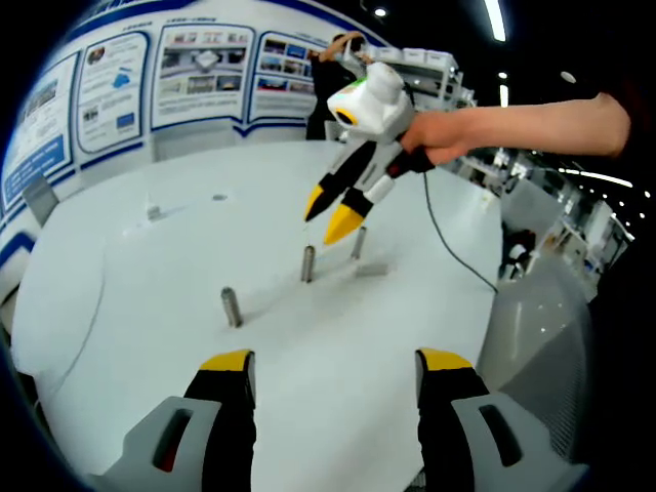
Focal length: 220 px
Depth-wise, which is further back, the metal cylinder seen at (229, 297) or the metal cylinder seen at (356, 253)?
The metal cylinder seen at (356, 253).
